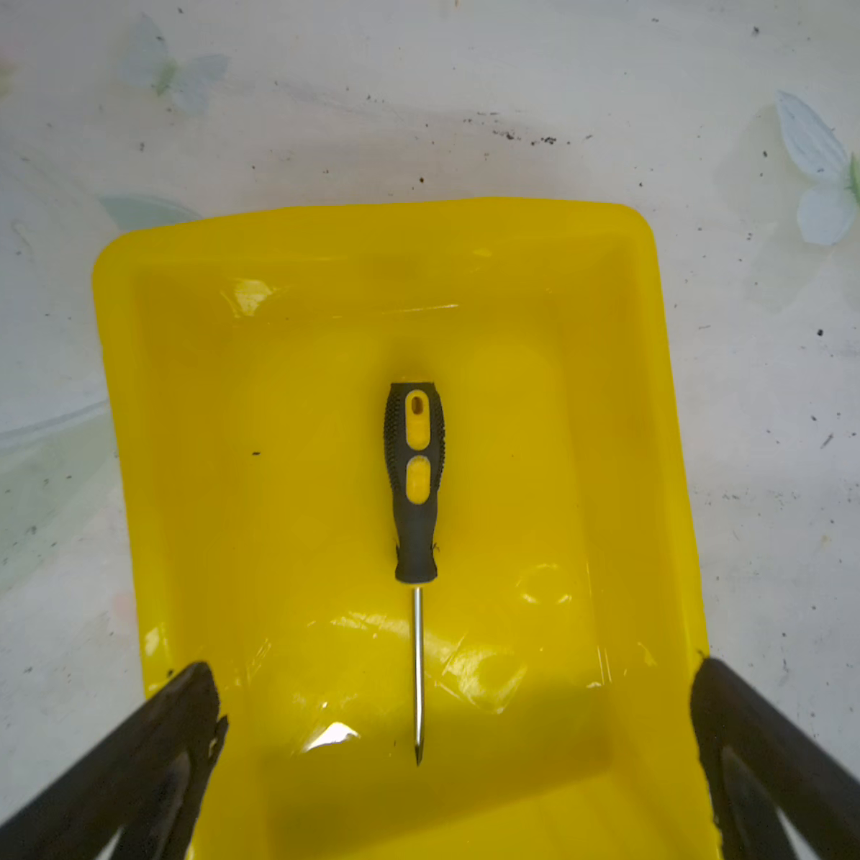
| jaw tip to the screwdriver near (415,486) distance | 11.2 cm |
| the bin near (666,448) L/R | Right |
| the bin near (666,448) camera range | 17.1 cm |
